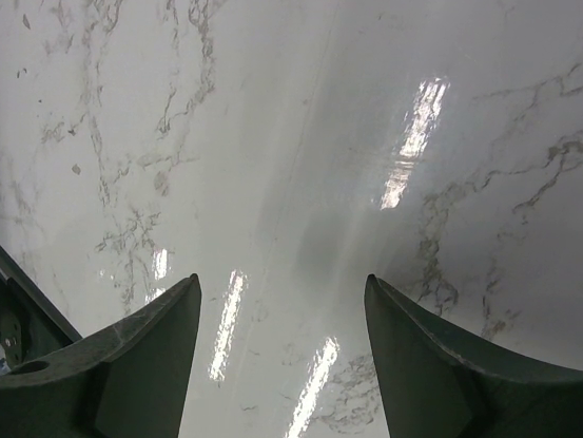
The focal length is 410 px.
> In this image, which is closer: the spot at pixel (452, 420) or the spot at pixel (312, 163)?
the spot at pixel (452, 420)
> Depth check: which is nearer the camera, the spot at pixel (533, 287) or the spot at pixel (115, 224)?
the spot at pixel (533, 287)
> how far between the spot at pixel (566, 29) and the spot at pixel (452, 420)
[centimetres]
approx. 10.1 cm
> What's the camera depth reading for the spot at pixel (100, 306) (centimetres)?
approx. 29.4 cm
